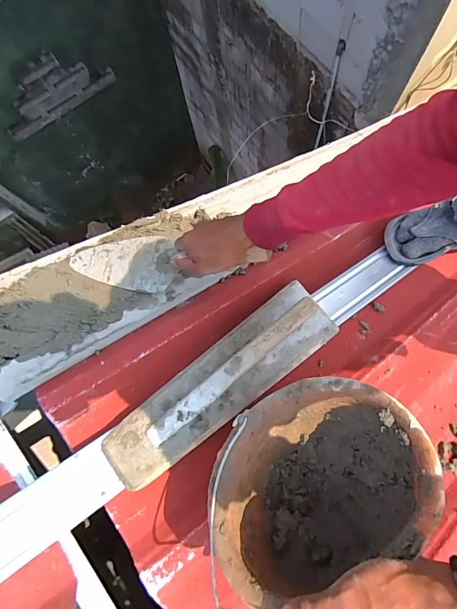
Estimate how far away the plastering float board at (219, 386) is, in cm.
53.2
